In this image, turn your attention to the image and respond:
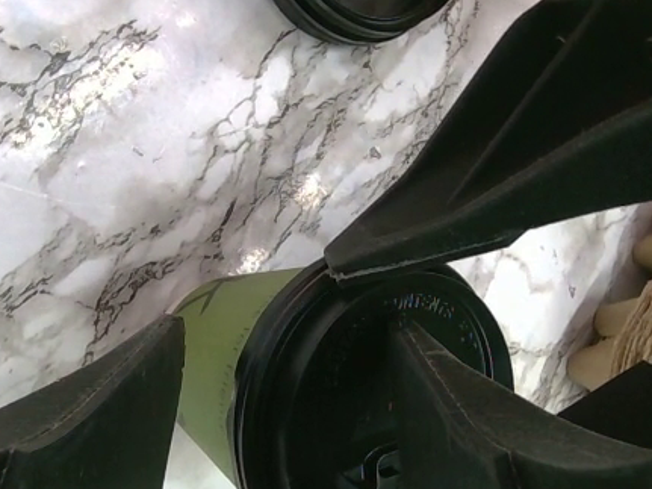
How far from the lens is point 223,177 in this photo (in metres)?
0.250

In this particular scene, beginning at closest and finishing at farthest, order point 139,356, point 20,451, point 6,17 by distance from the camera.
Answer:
point 20,451 < point 139,356 < point 6,17

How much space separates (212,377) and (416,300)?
0.059m

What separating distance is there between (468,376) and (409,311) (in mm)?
50

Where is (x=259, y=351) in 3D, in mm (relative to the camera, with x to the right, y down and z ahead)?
(-15, 24, 134)

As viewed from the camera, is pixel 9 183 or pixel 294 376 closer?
pixel 294 376

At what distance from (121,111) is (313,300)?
13.1 centimetres

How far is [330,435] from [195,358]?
5.8 cm

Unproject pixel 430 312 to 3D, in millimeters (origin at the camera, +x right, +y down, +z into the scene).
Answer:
(27, 18, 156)

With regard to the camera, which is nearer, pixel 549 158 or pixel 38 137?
pixel 549 158

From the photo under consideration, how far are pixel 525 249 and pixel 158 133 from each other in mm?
234

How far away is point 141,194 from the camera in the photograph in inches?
9.05

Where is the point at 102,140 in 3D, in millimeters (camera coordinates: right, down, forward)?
(-85, -39, 221)

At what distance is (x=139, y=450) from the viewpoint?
10.9cm

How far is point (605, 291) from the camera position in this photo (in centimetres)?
41.6

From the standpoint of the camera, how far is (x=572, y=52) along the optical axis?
119 mm

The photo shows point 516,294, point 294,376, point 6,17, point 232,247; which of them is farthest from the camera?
point 516,294

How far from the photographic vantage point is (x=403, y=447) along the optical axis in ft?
0.405

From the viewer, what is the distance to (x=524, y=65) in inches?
5.46

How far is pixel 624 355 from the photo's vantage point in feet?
1.127

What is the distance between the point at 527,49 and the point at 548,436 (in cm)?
9.5

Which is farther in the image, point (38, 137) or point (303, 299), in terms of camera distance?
point (38, 137)

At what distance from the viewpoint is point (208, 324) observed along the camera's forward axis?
183mm
